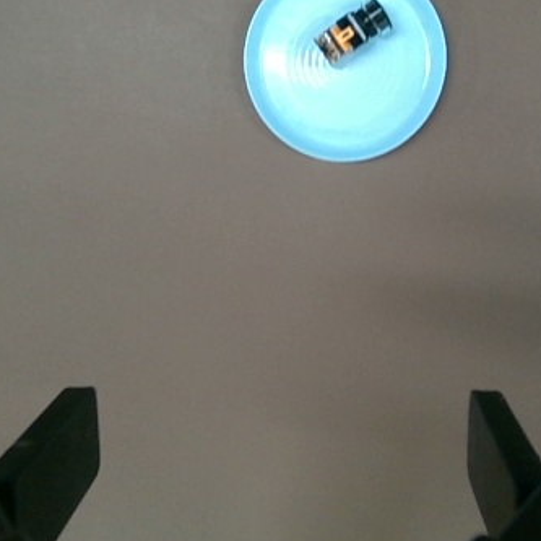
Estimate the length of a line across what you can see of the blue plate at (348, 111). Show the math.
Physical size: about 18.6 cm
Edges: (244, 59), (445, 59)
Size in pixels = 445 - 244 = 201 px
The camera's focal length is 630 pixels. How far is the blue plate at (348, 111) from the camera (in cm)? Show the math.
Distance from the camera = focal length * physical size / size in pixels = 630 * 18.6 / 201 = 58.3 cm
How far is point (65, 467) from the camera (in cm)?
13.2
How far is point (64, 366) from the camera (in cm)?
65.1
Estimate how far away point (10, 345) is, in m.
0.653
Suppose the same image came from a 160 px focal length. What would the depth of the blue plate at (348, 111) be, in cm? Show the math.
Distance from the camera = focal length * physical size / size in pixels = 160 * 18.6 / 201 = 14.8 cm
